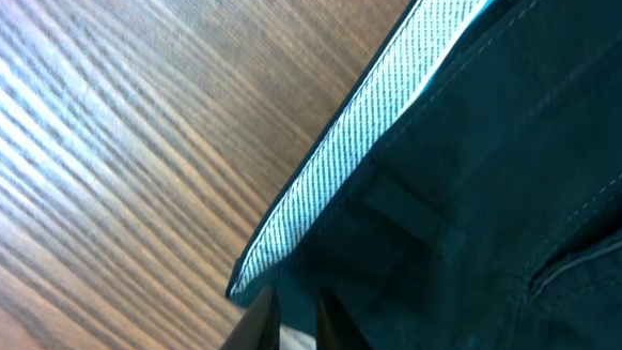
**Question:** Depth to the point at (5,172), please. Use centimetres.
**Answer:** around 12.1 centimetres

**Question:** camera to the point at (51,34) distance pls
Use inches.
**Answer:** around 4.3 inches

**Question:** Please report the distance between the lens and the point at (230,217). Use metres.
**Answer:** around 0.134 metres

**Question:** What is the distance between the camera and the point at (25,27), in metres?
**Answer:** around 0.107 metres

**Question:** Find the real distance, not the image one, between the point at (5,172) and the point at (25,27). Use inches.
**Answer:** around 2.0 inches

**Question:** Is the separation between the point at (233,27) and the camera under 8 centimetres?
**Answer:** no

